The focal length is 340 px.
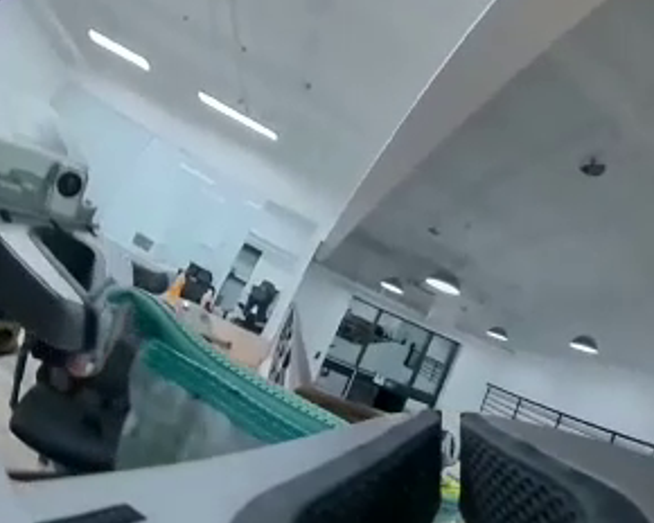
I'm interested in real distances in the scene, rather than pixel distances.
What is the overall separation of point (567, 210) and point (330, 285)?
481.5cm

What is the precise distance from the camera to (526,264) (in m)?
4.655

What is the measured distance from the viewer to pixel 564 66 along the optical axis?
71.54 inches

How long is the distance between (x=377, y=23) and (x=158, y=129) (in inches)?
169.76

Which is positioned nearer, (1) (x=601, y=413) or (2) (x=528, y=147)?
(2) (x=528, y=147)

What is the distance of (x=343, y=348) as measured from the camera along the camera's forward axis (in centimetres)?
699.3

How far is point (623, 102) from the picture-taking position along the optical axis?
1.703m

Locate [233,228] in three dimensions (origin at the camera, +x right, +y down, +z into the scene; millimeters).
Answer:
(-1434, -485, 5464)

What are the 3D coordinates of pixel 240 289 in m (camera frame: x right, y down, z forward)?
(-1.441, 0.462, 5.953)

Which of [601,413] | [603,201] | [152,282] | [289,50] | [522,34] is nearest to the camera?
[522,34]

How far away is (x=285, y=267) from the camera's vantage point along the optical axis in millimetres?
5961

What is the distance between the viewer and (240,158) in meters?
5.701

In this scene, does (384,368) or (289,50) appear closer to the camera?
(289,50)

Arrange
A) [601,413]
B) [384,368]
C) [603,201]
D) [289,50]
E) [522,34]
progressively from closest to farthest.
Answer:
[522,34], [603,201], [289,50], [601,413], [384,368]

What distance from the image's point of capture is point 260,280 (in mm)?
5931

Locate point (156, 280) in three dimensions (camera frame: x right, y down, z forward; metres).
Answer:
(-0.892, 0.101, 1.846)

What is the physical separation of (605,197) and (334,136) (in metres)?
3.727

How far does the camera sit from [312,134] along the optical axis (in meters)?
5.189

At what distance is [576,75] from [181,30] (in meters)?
4.961

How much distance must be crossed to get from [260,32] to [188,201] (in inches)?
105.42

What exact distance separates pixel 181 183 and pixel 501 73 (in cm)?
528.3

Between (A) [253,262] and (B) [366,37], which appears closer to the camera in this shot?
(B) [366,37]

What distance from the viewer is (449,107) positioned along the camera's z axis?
4.038 ft
